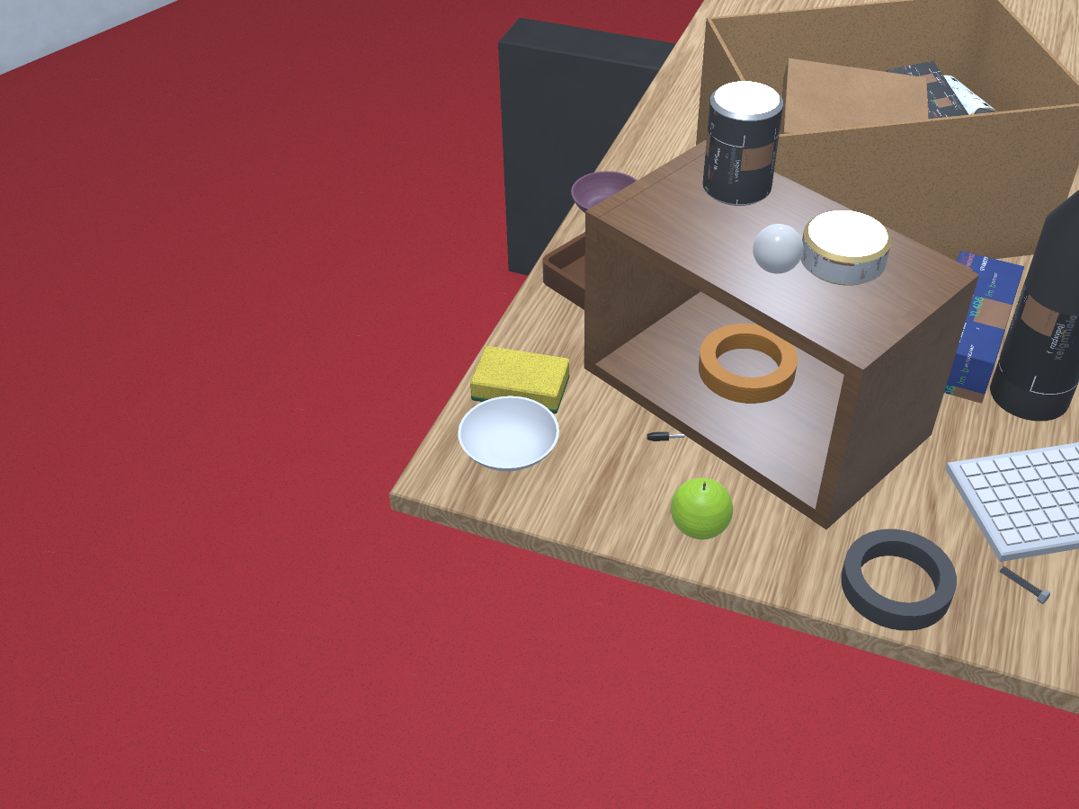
- Between the bowl located at (508, 433) and the ball located at (778, 248), how far is it?
[a] 0.77 meters [b] 0.18 meters [c] 0.38 meters [d] 1.56 meters
- [c]
- Between the can located at (742, 142) and the spot at pixel (656, 395), how far is it?
[a] 0.31 meters [b] 0.45 meters
- [a]
- Between the spot at pixel (958, 259) and the spot at pixel (780, 495), how far is it?
[a] 0.62 meters [b] 0.42 meters
- [b]
- Between the spot at pixel (822, 285) and the spot at pixel (789, 449), how far is it?
[a] 0.21 meters [b] 1.40 meters [c] 0.39 meters [d] 0.74 meters
- [a]
- Between the spot at pixel (251, 40) and the spot at pixel (82, 510), how far is it?
[a] 4.34 meters [b] 2.01 meters
- [b]
- What distance separates the bowl located at (508, 433) from the camera?
[a] 0.70 meters [b] 1.36 meters
- [b]
- How far does the camera sit from the can located at (742, 142)?
[a] 0.76 meters [b] 1.22 meters [c] 1.98 meters
- [b]
- What's the depth to the spot at pixel (251, 40)?
[a] 2.19 meters [b] 3.92 meters [c] 1.22 meters
- [b]
